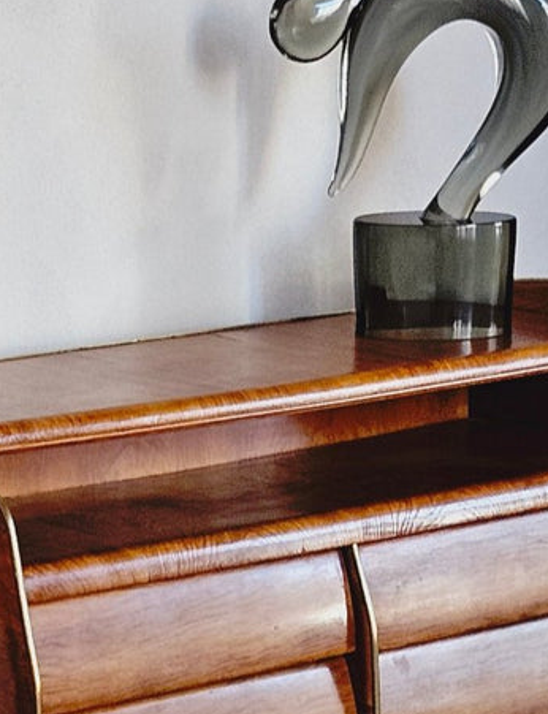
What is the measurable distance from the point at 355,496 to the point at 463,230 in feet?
1.02

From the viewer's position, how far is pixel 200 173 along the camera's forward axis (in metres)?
2.40

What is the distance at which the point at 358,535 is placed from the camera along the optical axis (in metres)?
2.07

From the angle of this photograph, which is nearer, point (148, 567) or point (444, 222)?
point (148, 567)

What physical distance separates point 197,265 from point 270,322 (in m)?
0.12

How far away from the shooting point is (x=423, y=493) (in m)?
2.15

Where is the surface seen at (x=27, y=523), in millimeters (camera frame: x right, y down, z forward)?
(-246, 166, 2085)

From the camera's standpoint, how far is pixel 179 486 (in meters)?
2.24

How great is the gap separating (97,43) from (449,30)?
0.49 metres

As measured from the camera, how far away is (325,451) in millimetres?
2414

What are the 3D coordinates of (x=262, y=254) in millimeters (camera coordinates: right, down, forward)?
(-14, -120, 2456)

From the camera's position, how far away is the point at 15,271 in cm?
227

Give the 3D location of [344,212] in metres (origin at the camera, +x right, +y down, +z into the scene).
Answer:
(0.08, -0.17, 2.52)

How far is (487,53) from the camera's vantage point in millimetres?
2603

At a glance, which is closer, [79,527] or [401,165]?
[79,527]

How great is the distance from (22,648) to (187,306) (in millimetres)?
699

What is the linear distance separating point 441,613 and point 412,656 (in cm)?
5

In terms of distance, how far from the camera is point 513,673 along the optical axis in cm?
219

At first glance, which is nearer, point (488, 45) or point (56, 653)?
point (56, 653)

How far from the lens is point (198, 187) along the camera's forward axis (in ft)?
7.87

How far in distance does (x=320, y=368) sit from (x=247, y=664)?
0.32 metres
